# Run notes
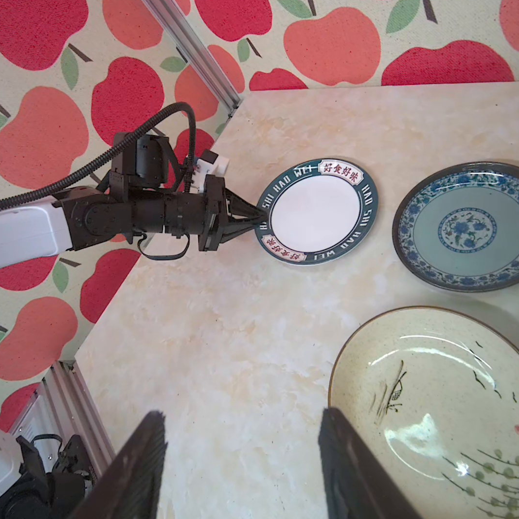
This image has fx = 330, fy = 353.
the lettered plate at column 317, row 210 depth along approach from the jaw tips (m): 0.394
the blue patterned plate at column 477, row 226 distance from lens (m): 0.358
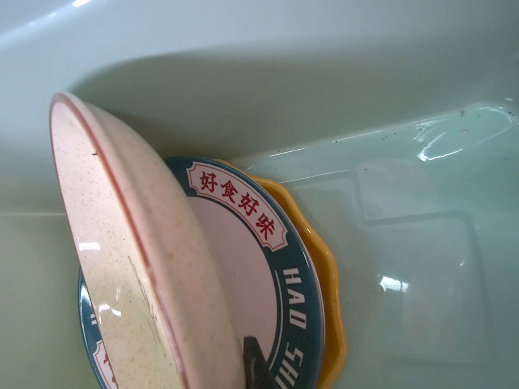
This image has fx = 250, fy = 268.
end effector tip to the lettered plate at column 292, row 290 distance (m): 0.056
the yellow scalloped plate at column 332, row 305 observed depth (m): 0.147
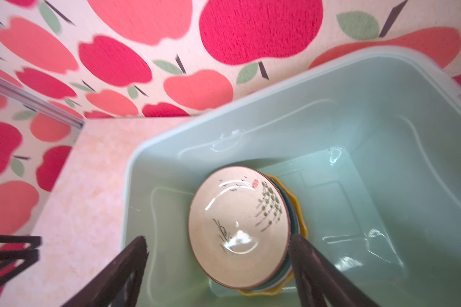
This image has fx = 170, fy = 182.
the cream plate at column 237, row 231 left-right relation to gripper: right
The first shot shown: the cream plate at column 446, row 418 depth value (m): 0.299
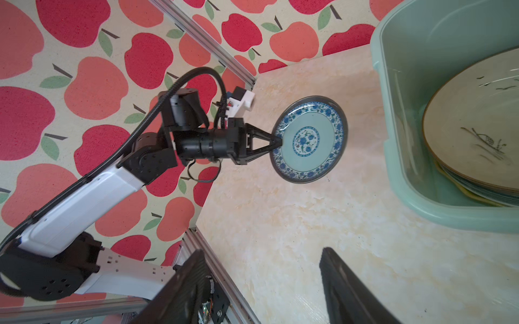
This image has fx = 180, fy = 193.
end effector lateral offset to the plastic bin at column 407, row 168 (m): right 0.142
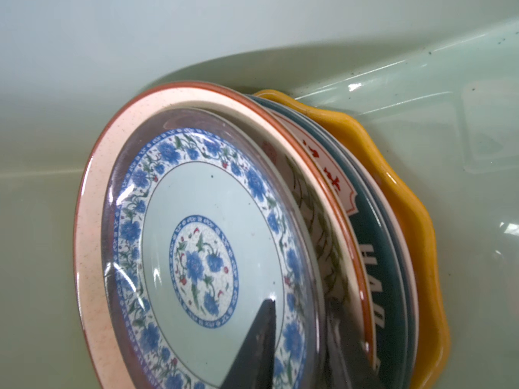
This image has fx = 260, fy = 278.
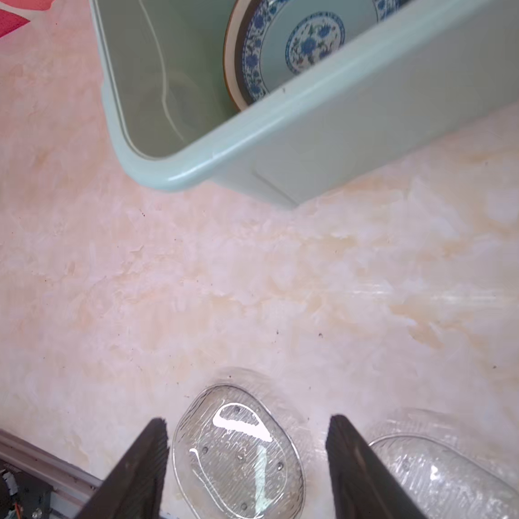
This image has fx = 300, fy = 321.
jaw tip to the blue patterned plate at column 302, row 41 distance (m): 0.306
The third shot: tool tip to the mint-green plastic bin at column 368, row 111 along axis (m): 0.153
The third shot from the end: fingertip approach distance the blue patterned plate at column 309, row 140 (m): 0.254
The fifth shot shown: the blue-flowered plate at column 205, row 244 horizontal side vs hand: left
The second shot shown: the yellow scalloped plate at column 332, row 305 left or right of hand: right
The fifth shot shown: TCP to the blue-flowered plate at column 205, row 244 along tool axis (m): 0.039
